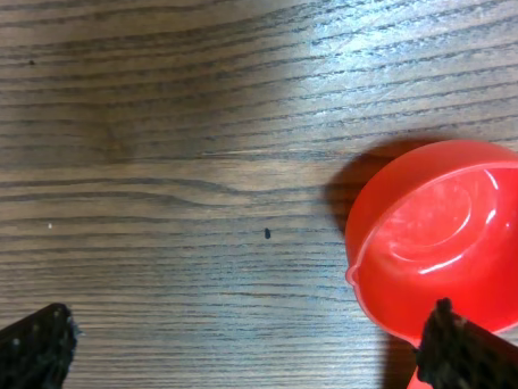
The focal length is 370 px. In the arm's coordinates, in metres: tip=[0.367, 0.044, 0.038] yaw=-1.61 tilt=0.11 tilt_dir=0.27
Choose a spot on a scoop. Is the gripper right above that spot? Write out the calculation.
Scoop: at (470, 226)
Spot straight below the gripper: (255, 243)
Error right in the picture ≈ 0.075 m
Error up in the picture ≈ 0.011 m
Picture right, in the arm's axes = (cos(yaw), sin(yaw)) = (cos(-1.61), sin(-1.61)) = (-0.039, -0.999)
Picture up, in the arm's axes = (-sin(yaw), cos(yaw)) = (0.999, -0.039)
Move = error right * picture right + error up * picture up = 0.075 * (-0.039, -0.999) + 0.011 * (0.999, -0.039) = (0.008, -0.075) m
Target = tip + move = (0.367, 0.044) + (0.008, -0.075) = (0.375, -0.031) m
Length of the move = sqrt(0.008^2 + (-0.075)^2) = 0.075 m
Lined up (within 0.02 m)? 0.075 >= 0.02, so no
